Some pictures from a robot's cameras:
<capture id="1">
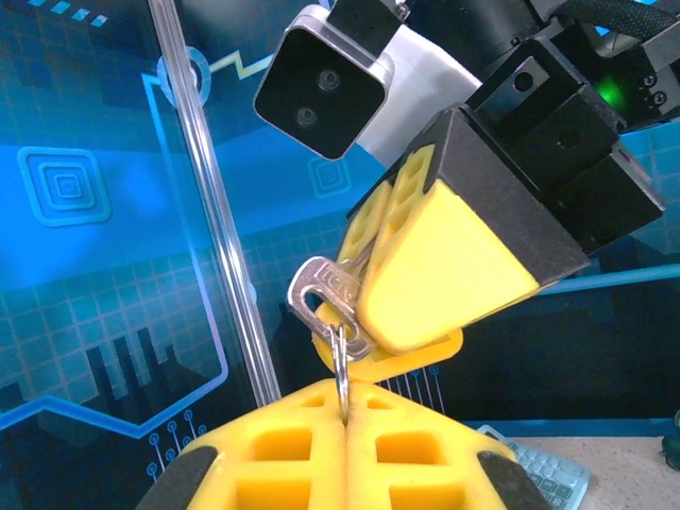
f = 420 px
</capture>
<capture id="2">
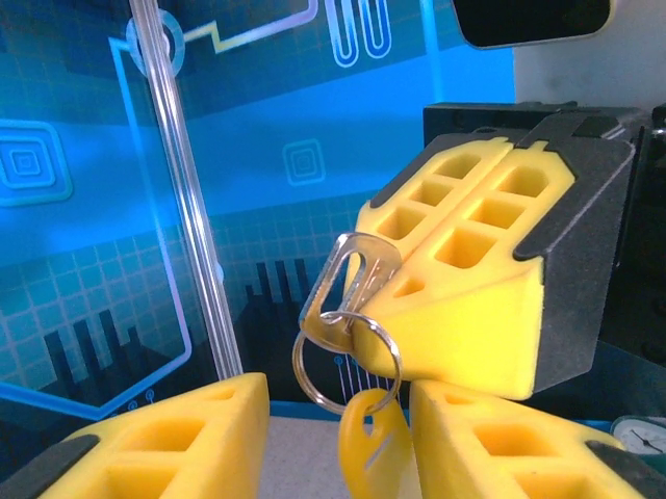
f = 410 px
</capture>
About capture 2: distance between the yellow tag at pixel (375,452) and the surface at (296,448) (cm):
67
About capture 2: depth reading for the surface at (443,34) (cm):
59
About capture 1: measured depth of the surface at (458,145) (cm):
11
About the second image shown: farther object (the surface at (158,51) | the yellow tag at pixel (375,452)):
surface at (158,51)
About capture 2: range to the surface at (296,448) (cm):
68
